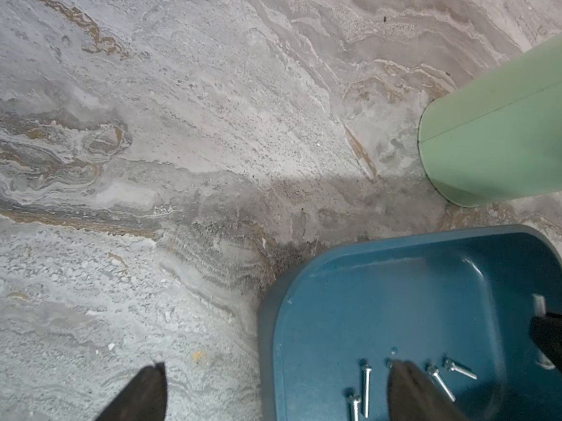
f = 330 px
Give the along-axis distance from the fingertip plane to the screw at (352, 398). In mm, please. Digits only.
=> 81
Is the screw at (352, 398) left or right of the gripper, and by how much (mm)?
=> right by 53
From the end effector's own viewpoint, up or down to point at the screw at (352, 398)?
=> down
